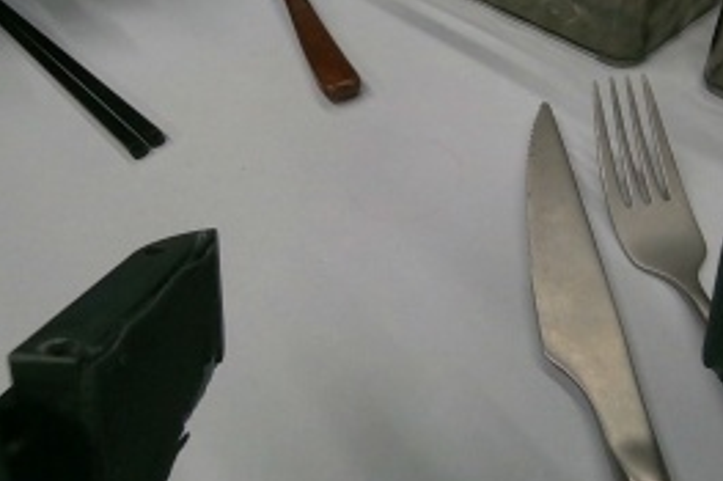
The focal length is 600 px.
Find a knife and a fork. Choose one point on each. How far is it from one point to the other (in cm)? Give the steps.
Knife: pixel (584, 342), depth ≈ 15.6 cm
Fork: pixel (658, 226), depth ≈ 18.1 cm
Difference across the image ≈ 4.2 cm
Depth difference = 18.1 - 15.6 = 2.5 cm
Distance = √(difference across the image² + depth difference²) = √(4.2² + 2.5²) = 4.9 cm
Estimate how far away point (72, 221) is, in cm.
21.0
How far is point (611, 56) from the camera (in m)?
0.234
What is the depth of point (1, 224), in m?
0.215
